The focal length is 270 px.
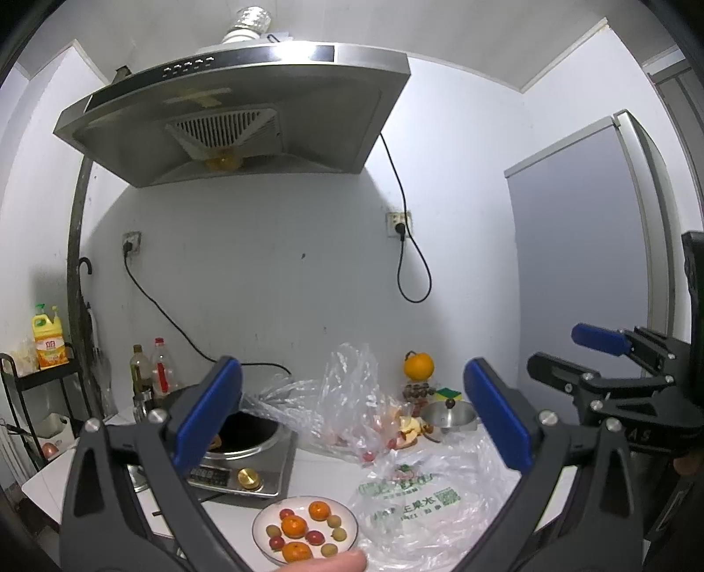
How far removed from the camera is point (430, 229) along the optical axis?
944mm

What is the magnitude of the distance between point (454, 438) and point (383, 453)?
7.04 inches

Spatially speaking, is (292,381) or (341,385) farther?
(292,381)

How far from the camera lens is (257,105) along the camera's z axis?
1.777 ft

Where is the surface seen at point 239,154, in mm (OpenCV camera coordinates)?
(-327, -383, 681)

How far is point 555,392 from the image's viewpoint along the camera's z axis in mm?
589

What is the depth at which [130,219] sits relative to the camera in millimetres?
766

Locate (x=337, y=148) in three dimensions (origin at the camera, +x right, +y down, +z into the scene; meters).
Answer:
(-0.038, -0.408, 0.741)

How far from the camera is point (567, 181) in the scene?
0.52m

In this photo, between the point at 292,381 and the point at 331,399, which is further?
the point at 292,381

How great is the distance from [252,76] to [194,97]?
0.16m

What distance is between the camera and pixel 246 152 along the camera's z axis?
0.71 metres

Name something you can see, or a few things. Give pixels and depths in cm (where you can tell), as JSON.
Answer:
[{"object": "crumpled clear bag", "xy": [352, 396]}, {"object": "printed clear plastic bag", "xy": [414, 497]}, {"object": "fridge", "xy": [585, 247]}, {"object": "range hood", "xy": [238, 106], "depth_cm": 52.6}, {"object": "steel bowl", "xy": [449, 416], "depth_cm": 63.6}, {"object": "big orange", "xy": [419, 366], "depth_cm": 78.4}]

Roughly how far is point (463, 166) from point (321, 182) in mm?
601

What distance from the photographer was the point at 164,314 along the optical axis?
2.556ft

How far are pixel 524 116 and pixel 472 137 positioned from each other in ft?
1.79

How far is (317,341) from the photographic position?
866 millimetres
